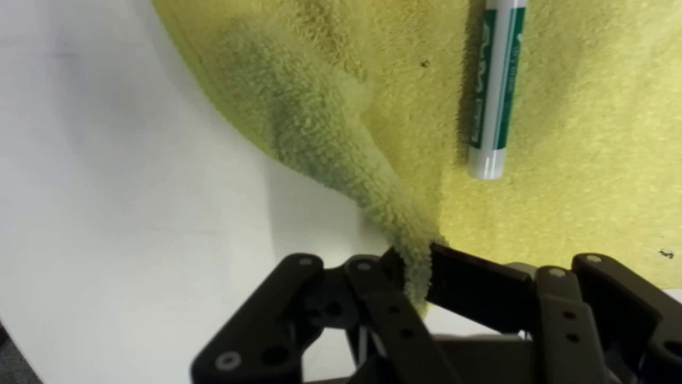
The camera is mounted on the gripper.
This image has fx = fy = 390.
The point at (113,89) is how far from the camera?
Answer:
Looks like 18.6 centimeters.
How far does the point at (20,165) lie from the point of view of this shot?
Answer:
I'd estimate 19.8 centimeters.
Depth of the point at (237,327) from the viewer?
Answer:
Depth: 9.6 centimeters.
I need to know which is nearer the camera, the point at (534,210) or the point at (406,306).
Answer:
The point at (406,306) is in front.
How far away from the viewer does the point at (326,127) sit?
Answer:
About 15.4 centimeters from the camera.
